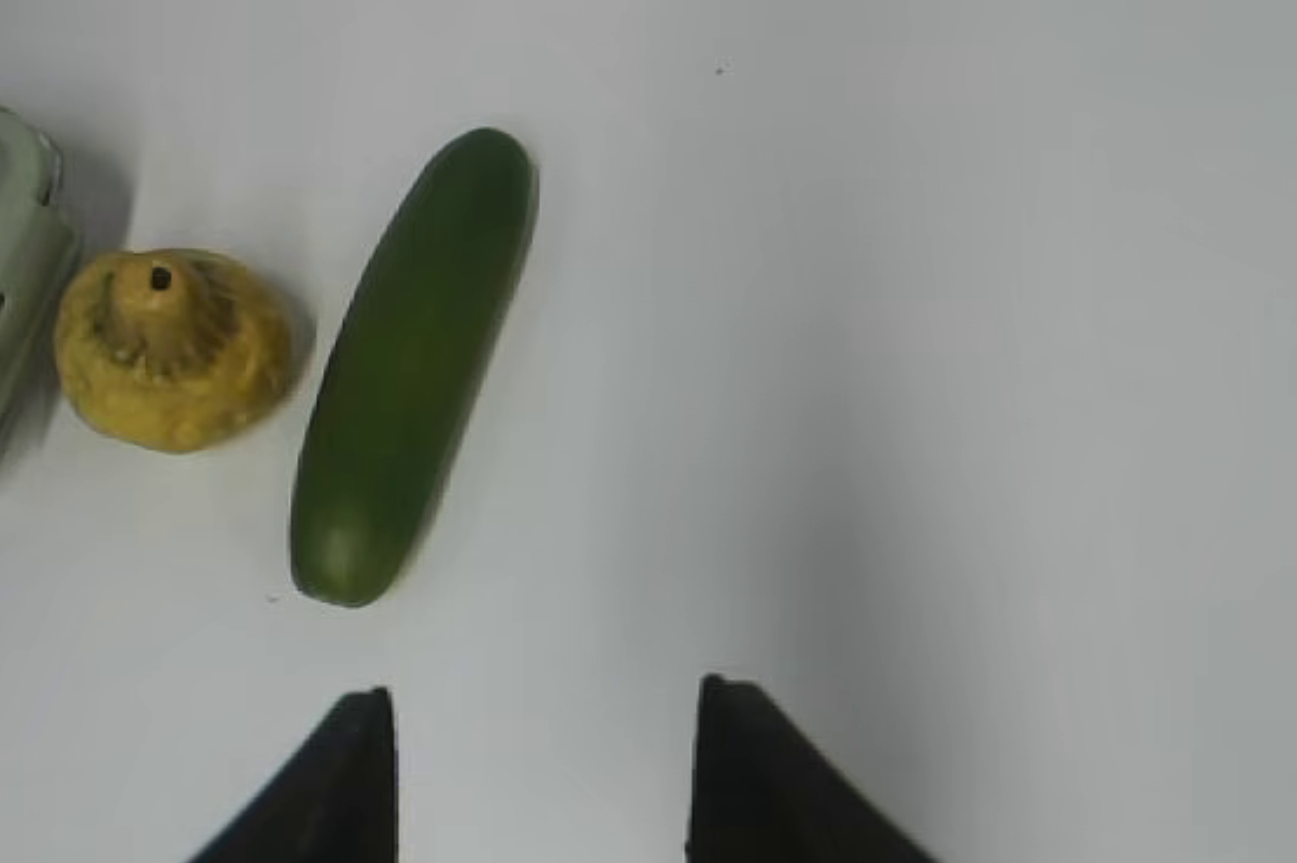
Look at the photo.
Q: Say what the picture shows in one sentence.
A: The picture shows a green cucumber-like vegetable and a bumpy yellow-brown gourd-like object on a pale surface, with part of a pale object at the left edge and dark gripper fingers at the bottom.
Q: What is the direct line distance between the cucumber @ (409, 357) and the object @ (177, 352)?
A: It's about 7.2 centimetres.
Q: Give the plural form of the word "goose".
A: Geese
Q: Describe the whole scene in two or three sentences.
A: A long dark green vegetable that looks like a cucumber lies at a slant on a plain pale surface, next to a rounded yellow-brown object with a raised neck and a dark spot on top. Part of a pale grey-green object shows at the left edge. Two dark gripper fingers reach in from the bottom, and the right side of the surface is mostly empty.
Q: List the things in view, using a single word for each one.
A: Cucumber, gourd, object, gripper, surface
Q: The object @ (177, 352) — how wide is it in reality?
A: I'd say 7.8 centimetres.
Q: Not the length, the width: how wide is the cucumber @ (409, 357)?
A: Around 5.0 centimetres across.
